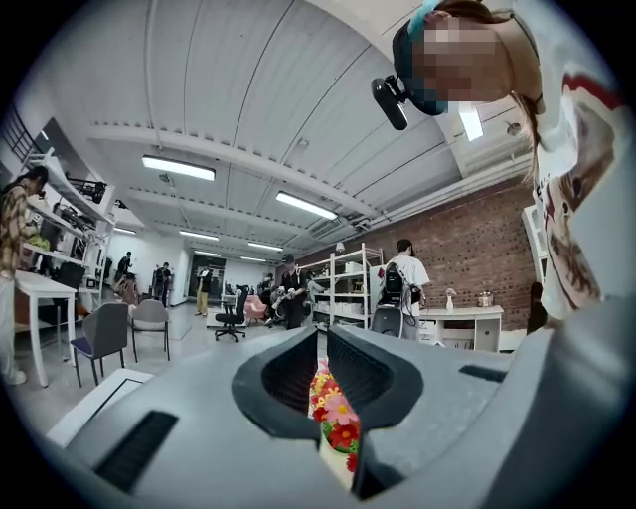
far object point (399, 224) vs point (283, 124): Point (399, 224).
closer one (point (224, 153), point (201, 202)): Point (224, 153).
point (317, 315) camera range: 4.2 m.
